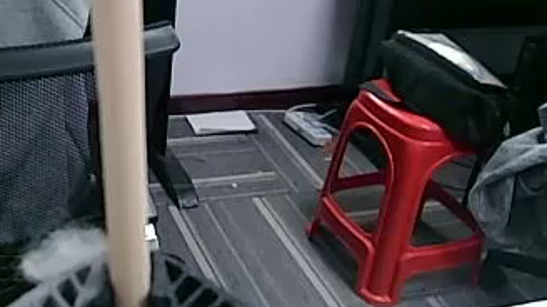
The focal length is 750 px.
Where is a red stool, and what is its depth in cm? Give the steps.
Location: (416, 144)
Endpoints: (375, 302), (434, 123)
Size in the image = √((434 - 375)² + (302 - 123)²) = 188 px
True size ≈ 43.3 cm
Depth = focal length · true size / size in the image = 750 · 43.3 / 188 = 172.7 cm
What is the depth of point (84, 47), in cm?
60.7
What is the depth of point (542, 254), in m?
1.70
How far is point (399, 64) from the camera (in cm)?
177.1
